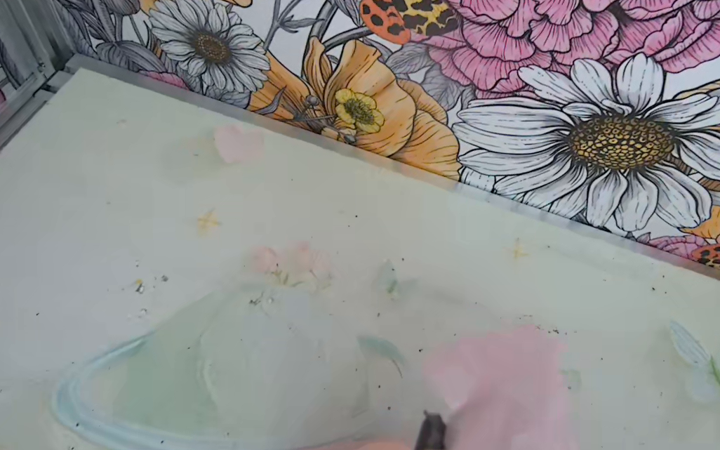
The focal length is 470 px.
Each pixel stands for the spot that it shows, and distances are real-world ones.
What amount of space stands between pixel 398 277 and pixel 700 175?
34.0 cm

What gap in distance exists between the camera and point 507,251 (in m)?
0.53

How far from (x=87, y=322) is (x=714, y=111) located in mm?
584

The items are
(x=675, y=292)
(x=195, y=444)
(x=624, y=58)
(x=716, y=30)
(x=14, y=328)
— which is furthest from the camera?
(x=675, y=292)

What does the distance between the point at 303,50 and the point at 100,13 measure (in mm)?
228

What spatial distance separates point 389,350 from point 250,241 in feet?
0.56

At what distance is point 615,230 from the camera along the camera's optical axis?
56.6 centimetres

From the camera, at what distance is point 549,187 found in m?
0.54

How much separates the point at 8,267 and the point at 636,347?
60.3 centimetres

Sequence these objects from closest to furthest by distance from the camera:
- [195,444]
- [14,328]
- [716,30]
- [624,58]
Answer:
[716,30]
[624,58]
[195,444]
[14,328]

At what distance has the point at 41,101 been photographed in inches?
22.38

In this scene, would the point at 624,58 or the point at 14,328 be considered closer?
the point at 624,58

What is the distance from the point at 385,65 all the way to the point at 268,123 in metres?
0.17

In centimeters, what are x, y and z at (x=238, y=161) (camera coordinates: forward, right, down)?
(54.6, -12.5, -6.8)

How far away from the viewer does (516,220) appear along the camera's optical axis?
547 mm

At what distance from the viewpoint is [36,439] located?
1.375 ft

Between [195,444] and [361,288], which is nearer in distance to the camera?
[195,444]

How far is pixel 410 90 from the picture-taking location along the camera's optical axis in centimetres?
49.2

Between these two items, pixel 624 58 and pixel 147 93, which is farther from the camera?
pixel 147 93

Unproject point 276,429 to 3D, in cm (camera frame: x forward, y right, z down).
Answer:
(43.0, -6.3, 15.5)

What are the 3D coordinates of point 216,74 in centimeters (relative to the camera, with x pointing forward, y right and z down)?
(57.3, -15.9, -16.5)

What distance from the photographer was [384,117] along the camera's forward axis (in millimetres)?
538

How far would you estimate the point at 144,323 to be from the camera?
0.46 meters
